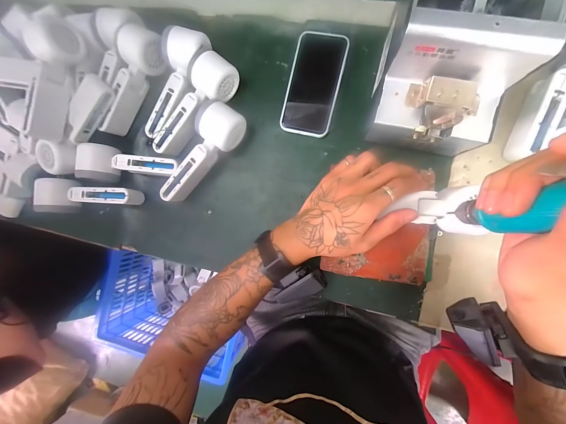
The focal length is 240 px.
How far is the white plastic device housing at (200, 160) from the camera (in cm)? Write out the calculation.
Edges: (223, 102), (175, 202)
Actual size across the view ≈ 16.5 cm
Apparent size = √((223 − 175)² + (202 − 102)²) = 111 px
Distance from the camera = focal length × actual size ÷ apparent size = 240 × 16.5 ÷ 111 = 35.7 cm
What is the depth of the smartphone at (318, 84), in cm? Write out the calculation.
Edges: (326, 33), (302, 135)
Actual size across the view ≈ 15.5 cm
Apparent size = √((326 − 302)² + (135 − 33)²) = 105 px
Distance from the camera = focal length × actual size ÷ apparent size = 240 × 15.5 ÷ 105 = 35.4 cm
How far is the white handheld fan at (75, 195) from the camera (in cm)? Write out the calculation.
Edges: (32, 193), (144, 200)
Actual size across the view ≈ 18.1 cm
Apparent size = √((144 − 32)² + (200 − 193)²) = 112 px
Distance from the camera = focal length × actual size ÷ apparent size = 240 × 18.1 ÷ 112 = 38.8 cm
